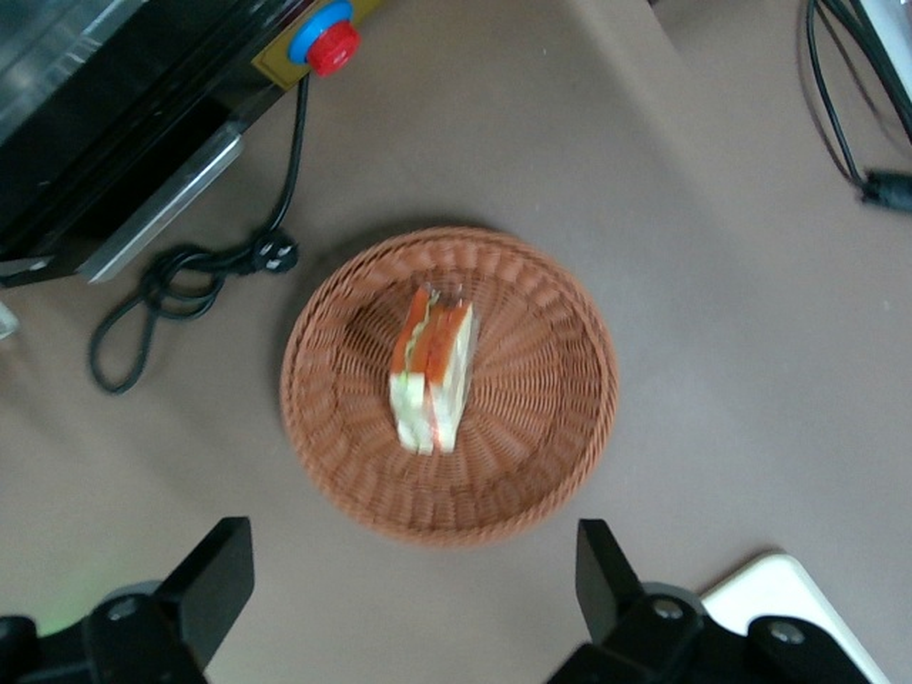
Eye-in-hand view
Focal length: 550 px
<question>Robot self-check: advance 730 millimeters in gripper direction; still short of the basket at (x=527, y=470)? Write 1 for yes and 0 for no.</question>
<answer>0</answer>
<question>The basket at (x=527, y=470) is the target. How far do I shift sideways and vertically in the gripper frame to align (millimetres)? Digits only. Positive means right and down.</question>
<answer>80, 127</answer>
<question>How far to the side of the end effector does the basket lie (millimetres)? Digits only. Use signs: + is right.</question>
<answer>80</answer>
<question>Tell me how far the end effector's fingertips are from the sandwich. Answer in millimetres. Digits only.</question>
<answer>237</answer>
